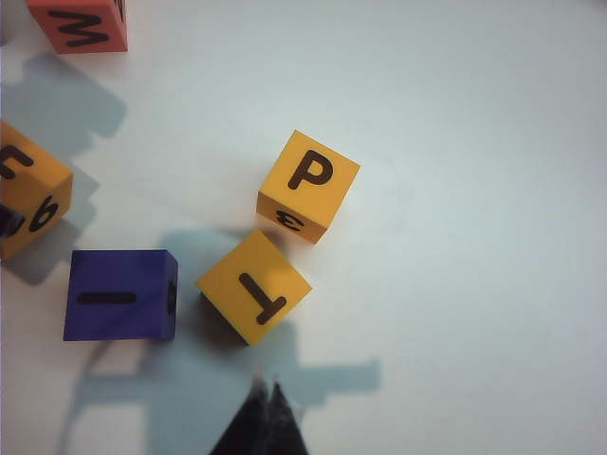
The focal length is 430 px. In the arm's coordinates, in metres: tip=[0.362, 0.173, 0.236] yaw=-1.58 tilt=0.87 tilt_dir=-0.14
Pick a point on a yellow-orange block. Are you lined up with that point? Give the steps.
Yellow-orange block: at (304, 189)
Spot straight below the gripper: (249, 371)
Error right in the image ≈ 0.027 m
Error up in the image ≈ 0.112 m
Image right, in the arm's axes = (cos(yaw), sin(yaw)) = (cos(-1.58), sin(-1.58)) = (-0.009, -1.000)
Image up, in the arm's axes = (-sin(yaw), cos(yaw)) = (1.000, -0.009)
Move = error right × image right + error up × image up = 0.027 × (-0.009, -1.000) + 0.112 × (1.000, -0.009) = (0.112, -0.028) m
New position = tip + move = (0.362, 0.173) + (0.112, -0.028) = (0.474, 0.145) m
Length of the move = √(0.112² + (-0.028)²) = 0.115 m
Lined up (within 0.02 m)? 0.115 ≥ 0.02, so no
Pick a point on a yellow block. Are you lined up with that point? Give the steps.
Yellow block: at (253, 286)
Spot straight below the gripper: (249, 371)
Error right in the image ≈ -0.001 m
Error up in the image ≈ 0.049 m
Image right, in the arm's axes = (cos(yaw), sin(yaw)) = (cos(-1.58), sin(-1.58)) = (-0.009, -1.000)
Image up, in the arm's axes = (-sin(yaw), cos(yaw)) = (1.000, -0.009)
Move = error right × image right + error up × image up = -0.001 × (-0.009, -1.000) + 0.049 × (1.000, -0.009) = (0.049, 0.001) m
New position = tip + move = (0.362, 0.173) + (0.049, 0.001) = (0.411, 0.174) m
Length of the move = √(0.049² + 0.001²) = 0.049 m
Lined up (within 0.02 m)? 0.049 ≥ 0.02, so no
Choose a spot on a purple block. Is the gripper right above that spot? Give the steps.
Purple block: at (123, 291)
Spot straight below the gripper: (249, 371)
Error right in the image ≈ -0.074 m
Error up in the image ≈ 0.042 m
Image right, in the arm's axes = (cos(yaw), sin(yaw)) = (cos(-1.58), sin(-1.58)) = (-0.009, -1.000)
Image up, in the arm's axes = (-sin(yaw), cos(yaw)) = (1.000, -0.009)
Move = error right × image right + error up × image up = -0.074 × (-0.009, -1.000) + 0.042 × (1.000, -0.009) = (0.043, 0.074) m
New position = tip + move = (0.362, 0.173) + (0.043, 0.074) = (0.405, 0.247) m
Length of the move = √(0.043² + 0.074²) = 0.086 m
Lined up (within 0.02 m)? 0.086 ≥ 0.02, so no
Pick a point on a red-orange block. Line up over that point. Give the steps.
Red-orange block: at (77, 26)
Spot straight below the gripper: (249, 371)
Error right in the image ≈ -0.133 m
Error up in the image ≈ 0.226 m
Image right, in the arm's axes = (cos(yaw), sin(yaw)) = (cos(-1.58), sin(-1.58)) = (-0.009, -1.000)
Image up, in the arm's axes = (-sin(yaw), cos(yaw)) = (1.000, -0.009)
Move = error right × image right + error up × image up = -0.133 × (-0.009, -1.000) + 0.226 × (1.000, -0.009) = (0.227, 0.131) m
New position = tip + move = (0.362, 0.173) + (0.227, 0.131) = (0.589, 0.304) m
Length of the move = √(0.227² + 0.131²) = 0.262 m
Lined up before the move (within 0.02 m)? 0.262 ≥ 0.02, so no
